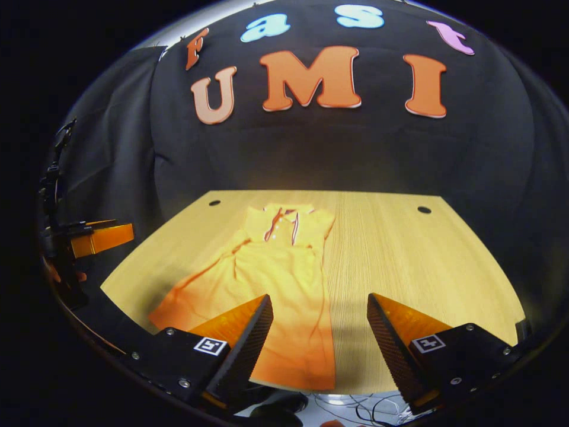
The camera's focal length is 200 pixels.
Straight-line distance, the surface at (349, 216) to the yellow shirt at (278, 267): 30.5 centimeters.
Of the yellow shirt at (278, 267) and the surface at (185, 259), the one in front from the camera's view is the yellow shirt at (278, 267).
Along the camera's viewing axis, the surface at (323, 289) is 30.6 centimeters out.
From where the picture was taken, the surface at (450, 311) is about 18.6 centimeters away.
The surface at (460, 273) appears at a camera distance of 25.1 centimeters.
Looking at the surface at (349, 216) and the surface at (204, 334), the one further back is the surface at (349, 216).
